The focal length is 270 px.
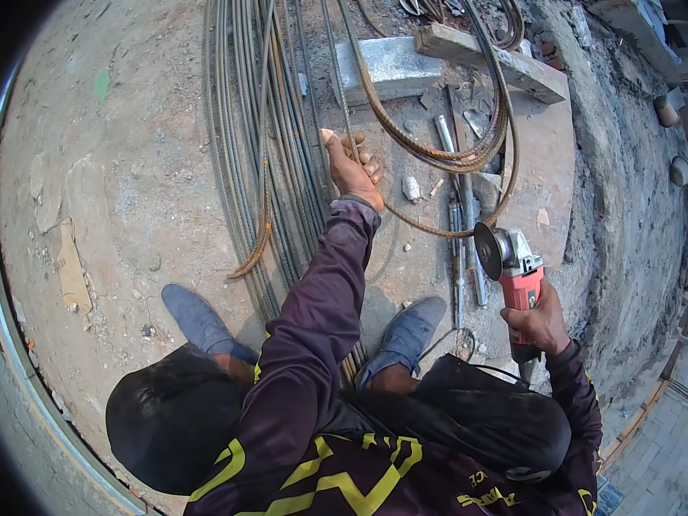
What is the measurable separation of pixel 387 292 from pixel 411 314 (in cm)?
7.3

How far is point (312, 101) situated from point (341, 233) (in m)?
0.299

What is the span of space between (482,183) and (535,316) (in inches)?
13.47

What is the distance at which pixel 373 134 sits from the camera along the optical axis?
495 mm

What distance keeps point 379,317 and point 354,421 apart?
0.876ft

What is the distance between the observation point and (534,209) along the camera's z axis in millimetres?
491

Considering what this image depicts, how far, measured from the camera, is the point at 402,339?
540mm

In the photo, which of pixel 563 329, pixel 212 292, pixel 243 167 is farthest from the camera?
pixel 212 292

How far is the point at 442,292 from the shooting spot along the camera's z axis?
60.2 centimetres

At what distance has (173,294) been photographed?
467 mm

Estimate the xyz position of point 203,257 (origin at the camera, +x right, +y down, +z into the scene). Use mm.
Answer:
(-297, -4, 500)

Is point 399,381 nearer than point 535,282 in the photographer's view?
No

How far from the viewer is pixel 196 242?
0.491 metres

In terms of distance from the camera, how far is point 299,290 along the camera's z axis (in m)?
0.312

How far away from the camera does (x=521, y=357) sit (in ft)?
1.120

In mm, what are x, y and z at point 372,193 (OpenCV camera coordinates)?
(38, -89, 359)

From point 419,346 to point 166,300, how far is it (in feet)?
1.864

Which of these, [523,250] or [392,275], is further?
[392,275]

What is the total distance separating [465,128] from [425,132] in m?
0.112

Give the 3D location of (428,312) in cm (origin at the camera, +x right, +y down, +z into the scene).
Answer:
(18.3, 12.0, 55.0)

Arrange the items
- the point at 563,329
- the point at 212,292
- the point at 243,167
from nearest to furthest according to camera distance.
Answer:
1. the point at 563,329
2. the point at 243,167
3. the point at 212,292

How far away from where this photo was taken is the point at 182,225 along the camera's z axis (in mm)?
480

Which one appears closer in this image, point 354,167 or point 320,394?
point 320,394
